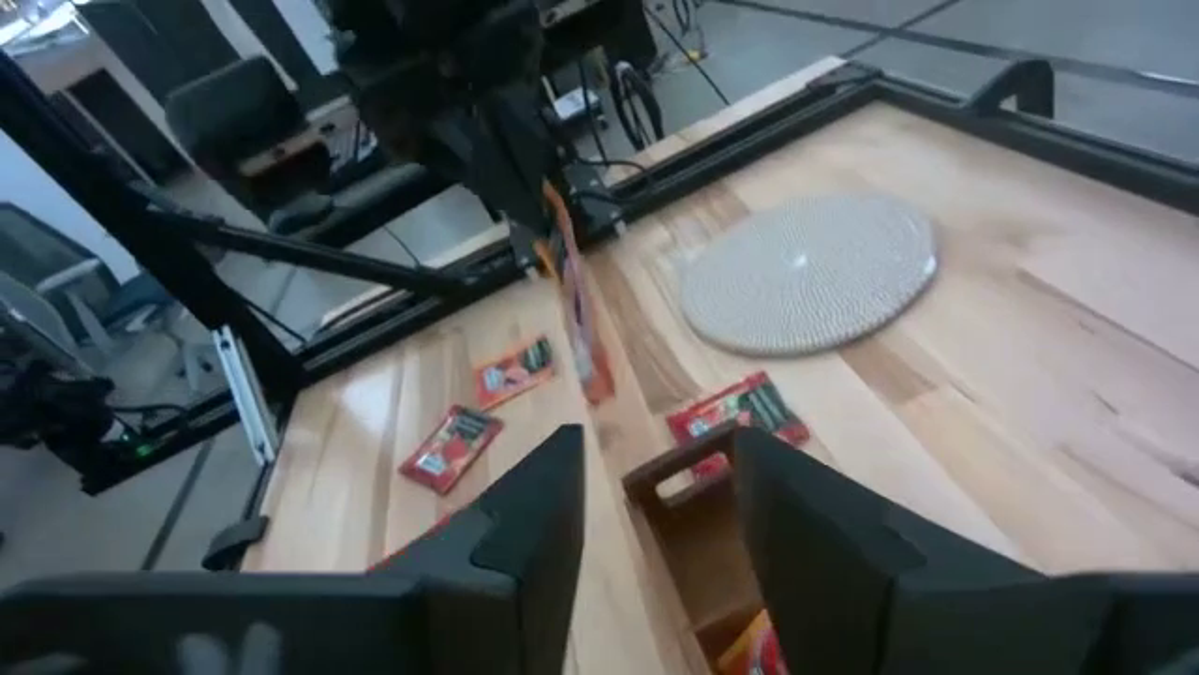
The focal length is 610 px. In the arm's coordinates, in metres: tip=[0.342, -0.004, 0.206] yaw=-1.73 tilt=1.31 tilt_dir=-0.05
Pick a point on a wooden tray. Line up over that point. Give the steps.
Wooden tray: at (688, 527)
Spot straight below the gripper: below the picture
Error right in the picture ≈ -0.041 m
Error up in the picture ≈ 0.133 m
Picture right, in the arm's axes = (cos(yaw), sin(yaw)) = (cos(-1.73), sin(-1.73)) = (-0.159, -0.987)
Picture up, in the arm's axes = (-sin(yaw), cos(yaw)) = (0.987, -0.159)
Move = error right · picture right + error up · picture up = -0.041 · (-0.159, -0.987) + 0.133 · (0.987, -0.159) = (0.138, 0.019) m
New position = tip + move = (0.342, -0.004) + (0.138, 0.019) = (0.480, 0.015) m
Distance to move = √(0.138² + 0.019²) = 0.139 m
Lined up before the move (within 0.02 m)? 0.139 ≥ 0.02, so no
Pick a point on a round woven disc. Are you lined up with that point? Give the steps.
Round woven disc: at (814, 272)
Spot straight below the gripper: below the picture
Error right in the picture ≈ 0.083 m
Error up in the picture ≈ 0.330 m
Picture right, in the arm's axes = (cos(yaw), sin(yaw)) = (cos(-1.73), sin(-1.73)) = (-0.159, -0.987)
Picture up, in the arm's axes = (-sin(yaw), cos(yaw)) = (0.987, -0.159)
Move = error right · picture right + error up · picture up = 0.083 · (-0.159, -0.987) + 0.330 · (0.987, -0.159) = (0.313, -0.134) m
New position = tip + move = (0.342, -0.004) + (0.313, -0.134) = (0.655, -0.138) m
Distance to move = √(0.313² + (-0.134)²) = 0.340 m
Lined up (within 0.02 m)? 0.340 ≥ 0.02, so no
